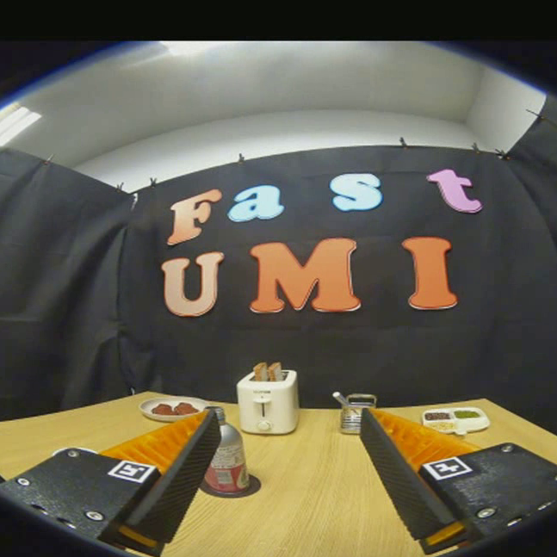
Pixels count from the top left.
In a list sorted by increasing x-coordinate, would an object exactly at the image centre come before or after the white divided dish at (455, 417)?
before

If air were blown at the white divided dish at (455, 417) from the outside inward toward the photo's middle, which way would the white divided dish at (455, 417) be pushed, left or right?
left

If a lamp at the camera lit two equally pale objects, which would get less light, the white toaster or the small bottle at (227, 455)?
the white toaster

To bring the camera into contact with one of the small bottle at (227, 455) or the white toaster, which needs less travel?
the small bottle

